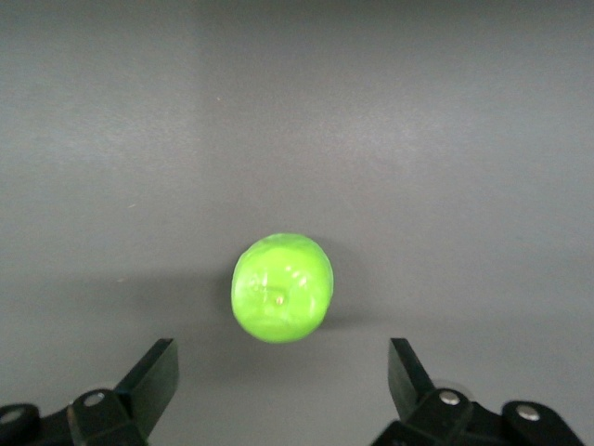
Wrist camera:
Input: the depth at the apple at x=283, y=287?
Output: 22.7cm.
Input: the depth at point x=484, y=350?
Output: 30.3cm.
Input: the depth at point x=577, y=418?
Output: 30.7cm.
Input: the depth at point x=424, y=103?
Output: 28.9cm.
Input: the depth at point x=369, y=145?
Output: 29.1cm.
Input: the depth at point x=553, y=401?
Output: 30.6cm.
